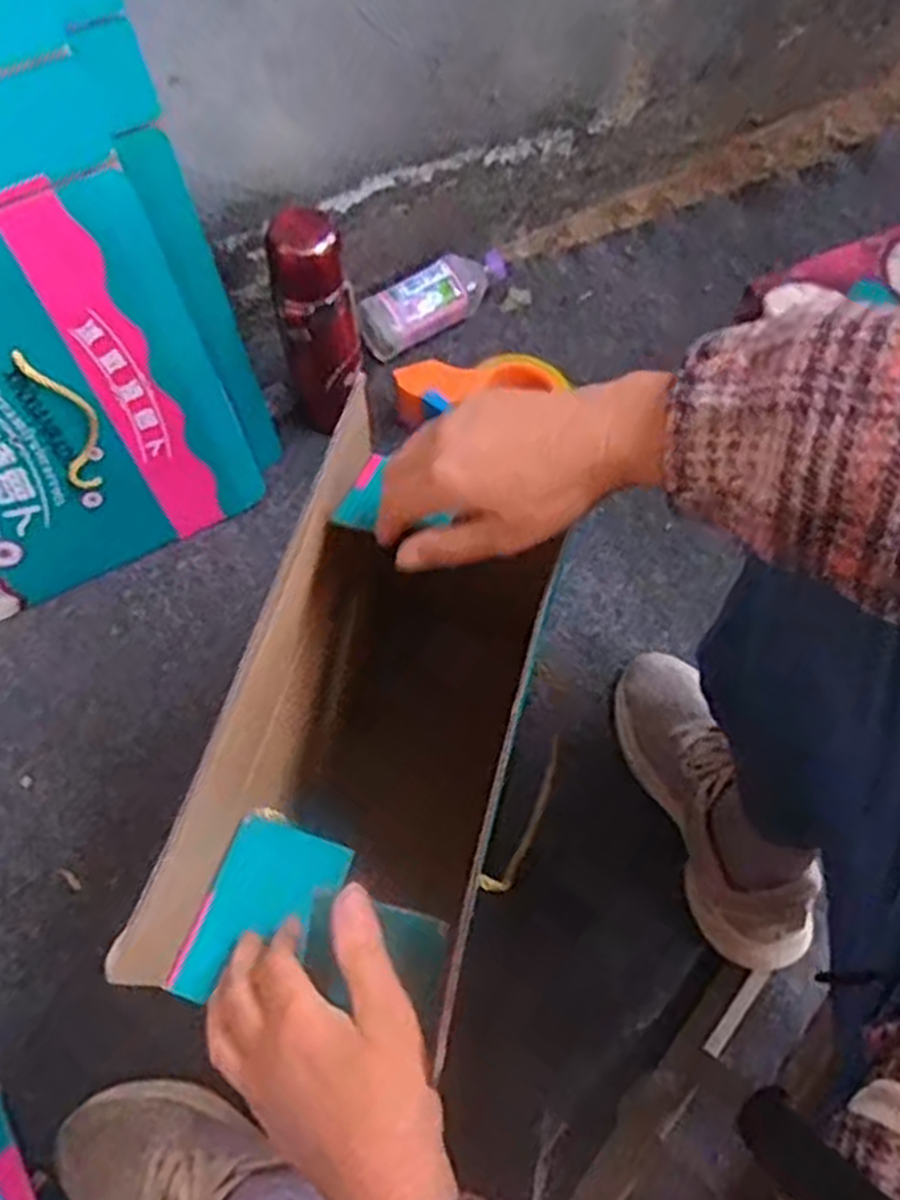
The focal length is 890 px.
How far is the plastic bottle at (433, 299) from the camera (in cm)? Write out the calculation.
Edges: (362, 338), (504, 260)
Physical size: about 17.1 cm
Size in pixels = sqrt((504 - 362)^2 + (338 - 260)^2) = 162 px
Depth = focal length * physical size / size in pixels = 890 * 17.1 / 162 = 93.9 cm
